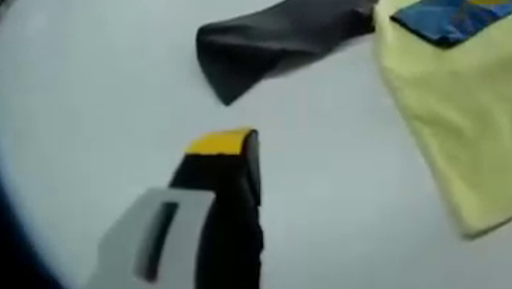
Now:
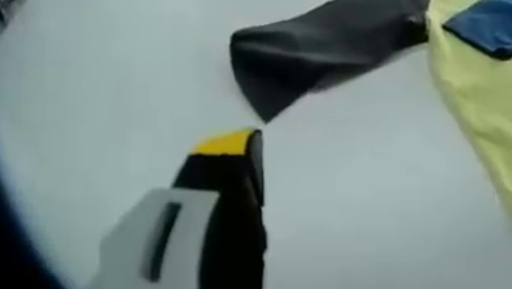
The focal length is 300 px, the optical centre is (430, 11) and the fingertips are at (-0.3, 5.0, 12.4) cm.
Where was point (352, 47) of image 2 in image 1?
[306, 37]
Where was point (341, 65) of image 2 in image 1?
[294, 53]
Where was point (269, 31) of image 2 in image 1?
[232, 25]
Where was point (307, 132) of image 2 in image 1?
[262, 115]
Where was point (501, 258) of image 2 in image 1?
[437, 243]
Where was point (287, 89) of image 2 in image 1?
[246, 75]
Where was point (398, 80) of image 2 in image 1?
[344, 66]
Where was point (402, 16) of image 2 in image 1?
[353, 8]
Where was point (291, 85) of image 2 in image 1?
[249, 71]
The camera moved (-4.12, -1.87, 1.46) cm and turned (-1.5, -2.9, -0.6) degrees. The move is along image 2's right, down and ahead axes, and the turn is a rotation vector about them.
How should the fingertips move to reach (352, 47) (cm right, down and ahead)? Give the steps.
Match in image 1: (306, 37)
Lens distortion: too large to triangulate
Depth ≈ 30.7 cm
Right of the camera ≈ -8.2 cm
Down from the camera ≈ 3.8 cm
Offset = (right, down, depth) − fingertips = (-8.2, 3.8, 30.7) − (-0.3, 5.0, 12.4) = (-7.9, -1.2, 18.3) cm
If I closed now, would that point be between the fingertips? no
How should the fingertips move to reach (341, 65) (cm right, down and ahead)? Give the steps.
Match in image 1: (294, 53)
Lens distortion: too large to triangulate
Depth ≈ 28.3 cm
Right of the camera ≈ -8.8 cm
Down from the camera ≈ 5.4 cm
Offset = (right, down, depth) − fingertips = (-8.8, 5.4, 28.3) − (-0.3, 5.0, 12.4) = (-8.5, 0.4, 15.9) cm
If I closed now, would that point be between the fingertips? no
